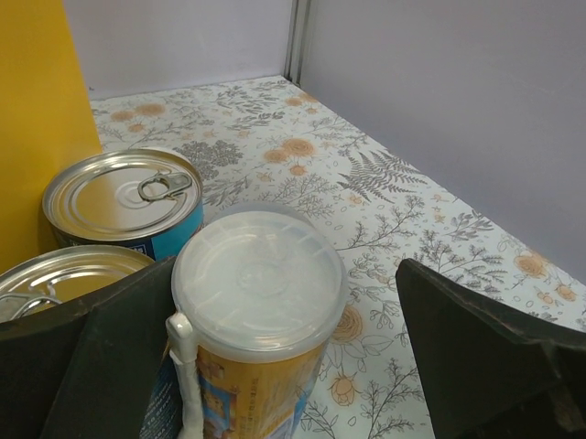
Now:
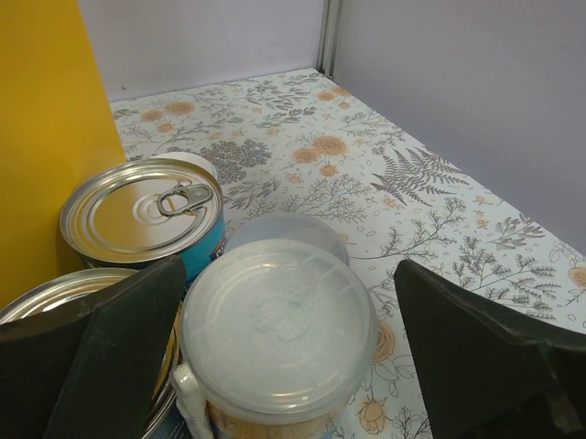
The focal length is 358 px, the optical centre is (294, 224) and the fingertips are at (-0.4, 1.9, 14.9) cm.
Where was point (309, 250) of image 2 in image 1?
[285, 221]
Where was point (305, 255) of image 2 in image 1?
[282, 225]
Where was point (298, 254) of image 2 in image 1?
[276, 226]
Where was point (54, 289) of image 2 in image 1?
[40, 265]
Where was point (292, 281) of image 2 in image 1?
[272, 248]
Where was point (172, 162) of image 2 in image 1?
[153, 153]
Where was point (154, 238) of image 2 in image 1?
[136, 220]
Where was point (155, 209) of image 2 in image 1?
[136, 195]
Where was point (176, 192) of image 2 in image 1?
[156, 180]
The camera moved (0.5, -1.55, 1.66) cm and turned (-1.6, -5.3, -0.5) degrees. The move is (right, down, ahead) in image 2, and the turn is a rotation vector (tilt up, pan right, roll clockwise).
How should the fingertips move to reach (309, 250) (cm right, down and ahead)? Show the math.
Same point in image 1: (285, 221)
Lens distortion: small
Corrected for the turn = (285, 221) rotated by (1.6, 5.3, 0.5) degrees = (318, 211)
Parallax in y = 211 - 250 = -39 px
Pixels from centre = 211 - 224 = -13 px
Depth = (focal length × move down - pixels from centre × move ahead) / parallax = (358 × (-1.55) - (-13) × 1.66) / (-39) = (-554.9 - (-21.58)) / (-39) = -533.32 / (-39) = 13.7 cm
Right of the camera = (x - centre x) × depth / focal length = (309 - 294) × 13.7 / 358 = 0.6 cm
Down from the camera = (y - centre y) × depth / focal length = (250 - 224) × 13.7 / 358 = 1.0 cm
From the fingertips = (right, down, depth) - fingertips = (0.6, 1.0, 13.7) - (-0.4, 1.9, 14.9) = (1.0, -0.9, -1.2) cm
If I closed now, would that point be between the fingertips? maybe
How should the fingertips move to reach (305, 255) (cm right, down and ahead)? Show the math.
Same point in image 1: (282, 225)
Lens distortion: small
Corrected for the turn = (282, 225) rotated by (1.6, 5.3, 0.5) degrees = (315, 215)
Parallax in y = 215 - 255 = -40 px
Pixels from centre = 215 - 224 = -9 px
Depth = (focal length × move down - pixels from centre × move ahead) / parallax = (358 × (-1.55) - (-9) × 1.66) / (-40) = (-554.9 - (-14.94)) / (-40) = -539.96 / (-40) = 13.5 cm
Right of the camera = (x - centre x) × depth / focal length = (305 - 294) × 13.5 / 358 = 0.4 cm
Down from the camera = (y - centre y) × depth / focal length = (255 - 224) × 13.5 / 358 = 1.2 cm
From the fingertips = (right, down, depth) - fingertips = (0.4, 1.2, 13.5) - (-0.4, 1.9, 14.9) = (0.8, -0.7, -1.4) cm
If I closed now, would that point be between the fingertips? maybe
